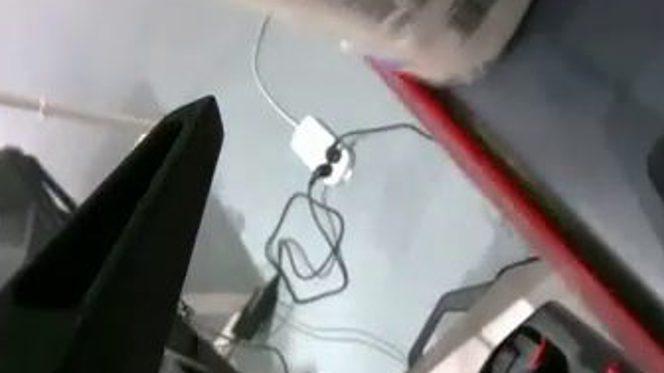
Please give distance of the surface at 317,227 from the surface at 289,42. Report lengths in m.
Answer: approx 0.5 metres
Does the gap between the lens and the surface at 356,190 exceed 1.9 metres? Write 1 for yes and 0 for no.
Answer: 0
In this picture, how far from the camera is the surface at 653,0 (m)?
Answer: Depth: 0.2 metres.
